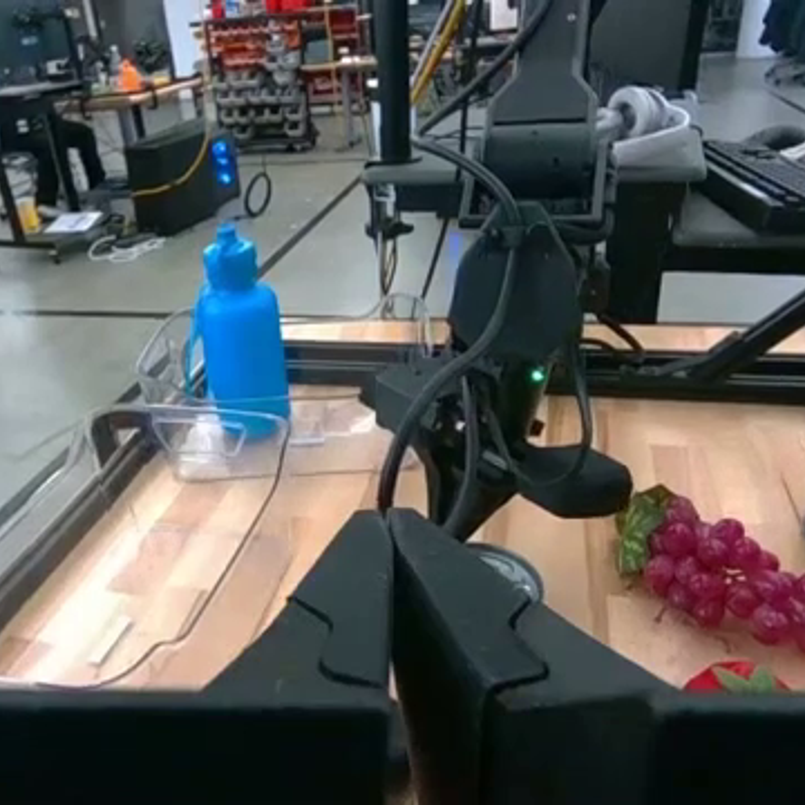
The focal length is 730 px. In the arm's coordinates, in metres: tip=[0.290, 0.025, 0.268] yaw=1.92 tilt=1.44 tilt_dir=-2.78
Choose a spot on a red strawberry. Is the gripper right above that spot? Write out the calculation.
Red strawberry: at (734, 674)
Spot straight below the gripper: below the image
Offset right in the image ~ 0.169 m
Offset up in the image ~ 0.162 m
Image right, in the arm's axes = (cos(yaw), sin(yaw)) = (cos(1.92), sin(1.92)) = (-0.342, 0.940)
Image up, in the arm's axes = (-sin(yaw), cos(yaw)) = (-0.940, -0.342)
Move = offset right * image right + offset up * image up = 0.169 * (-0.342, 0.940) + 0.162 * (-0.940, -0.342) = (-0.210, 0.103) m
Target = tip + move = (0.290, 0.025) + (-0.210, 0.103) = (0.080, 0.128) m
Distance to move = sqrt((-0.210)**2 + 0.103**2) = 0.234 m
Lined up (within 0.02 m)? 0.234 >= 0.02, so no
